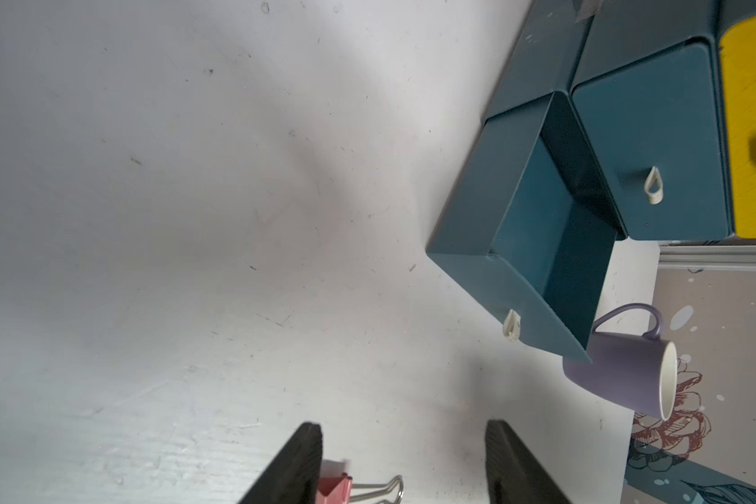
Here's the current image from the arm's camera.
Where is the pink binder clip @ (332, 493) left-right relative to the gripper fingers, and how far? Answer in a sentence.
Laterally, the pink binder clip @ (332, 493) lies away from the gripper tips by 4.3 cm to the left.
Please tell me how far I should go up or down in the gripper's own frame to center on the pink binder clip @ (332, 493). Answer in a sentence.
Aligning the fingers with the pink binder clip @ (332, 493), as seen in the wrist camera, takes a vertical move of 11.2 cm down.
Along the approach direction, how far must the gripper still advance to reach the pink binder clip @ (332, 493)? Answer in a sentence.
The forward offset of the pink binder clip @ (332, 493) from the gripper's fingertips along the gripper's axis is 4.2 cm.
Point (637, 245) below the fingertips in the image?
No.
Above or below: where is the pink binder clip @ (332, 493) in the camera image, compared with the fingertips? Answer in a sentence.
The pink binder clip @ (332, 493) appears below the fingertips in the camera image.
